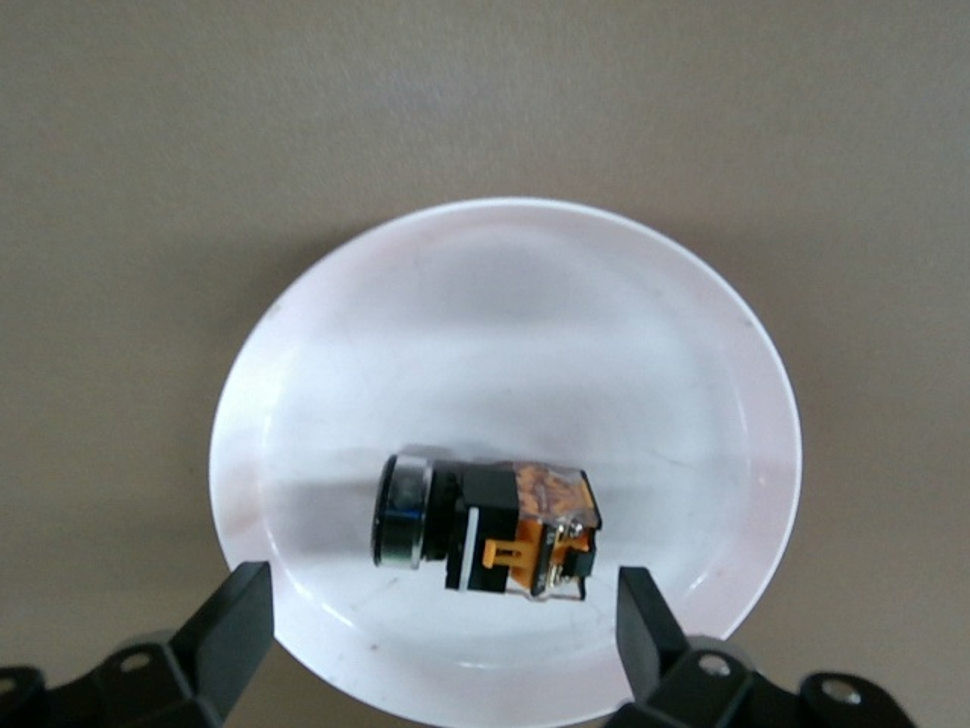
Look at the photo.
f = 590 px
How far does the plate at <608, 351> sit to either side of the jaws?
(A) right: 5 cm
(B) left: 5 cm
A
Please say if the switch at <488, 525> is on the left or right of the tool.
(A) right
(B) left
A
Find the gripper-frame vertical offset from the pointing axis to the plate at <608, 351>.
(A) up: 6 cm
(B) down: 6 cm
A
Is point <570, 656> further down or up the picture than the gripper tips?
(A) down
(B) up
A
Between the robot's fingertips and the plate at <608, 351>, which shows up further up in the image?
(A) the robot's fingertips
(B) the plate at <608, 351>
B
